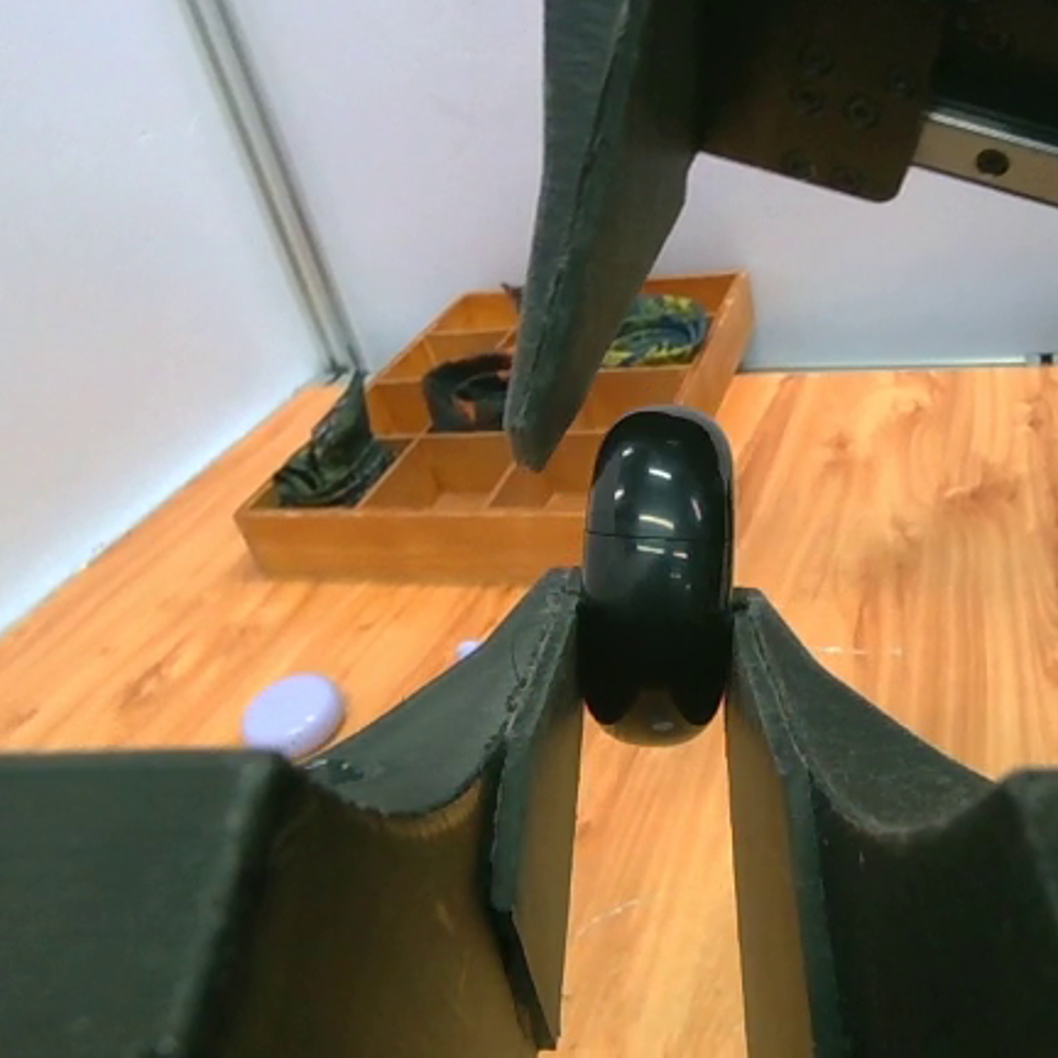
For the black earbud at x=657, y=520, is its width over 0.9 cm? yes
